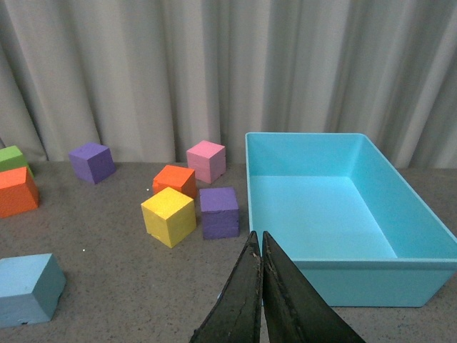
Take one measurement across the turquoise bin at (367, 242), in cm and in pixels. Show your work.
Actual size ≈ 38.2 cm
Edges: (256, 133), (428, 298)
Apparent size = sqrt((428 - 256)^2 + (298 - 133)^2) = 238 px
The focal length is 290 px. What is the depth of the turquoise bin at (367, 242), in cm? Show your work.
Depth = focal length * actual size / apparent size = 290 * 38.2 / 238 = 46.5 cm
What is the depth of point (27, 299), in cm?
32.0
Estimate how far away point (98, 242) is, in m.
0.459
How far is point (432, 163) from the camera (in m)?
0.680
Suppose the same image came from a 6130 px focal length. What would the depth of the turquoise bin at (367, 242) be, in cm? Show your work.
Depth = focal length * actual size / apparent size = 6130 * 38.2 / 238 = 983.9 cm
